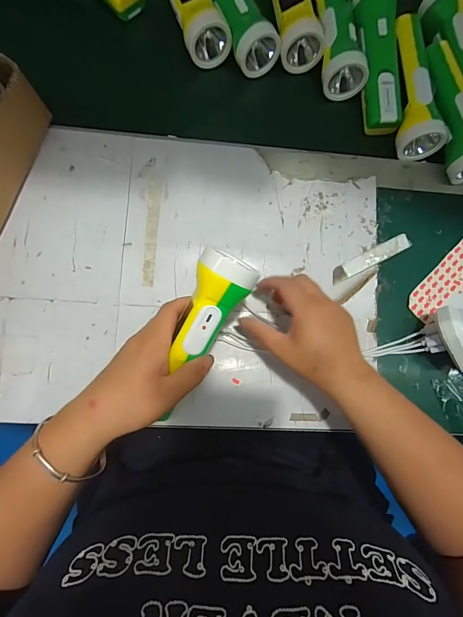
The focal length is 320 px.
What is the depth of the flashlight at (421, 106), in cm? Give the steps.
Edge pixels: (416, 14), (416, 160)
Real size ≈ 18.1 cm
Size in the image = 160 − 14 = 146 px
Distance = focal length × real size / size in the image = 320 × 18.1 / 146 = 39.7 cm
